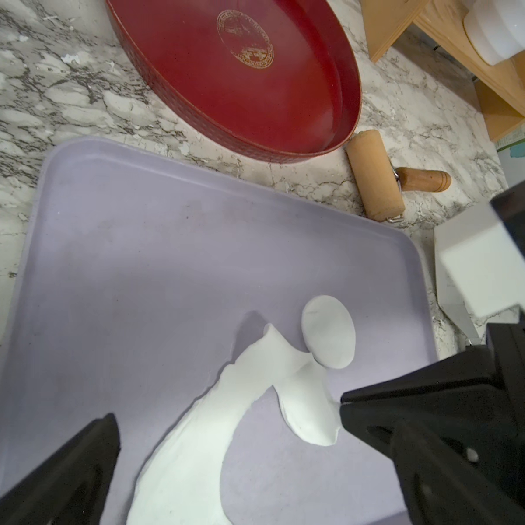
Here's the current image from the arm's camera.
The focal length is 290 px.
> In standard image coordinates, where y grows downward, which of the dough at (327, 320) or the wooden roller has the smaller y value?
the wooden roller
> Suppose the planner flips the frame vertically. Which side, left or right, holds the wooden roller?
right
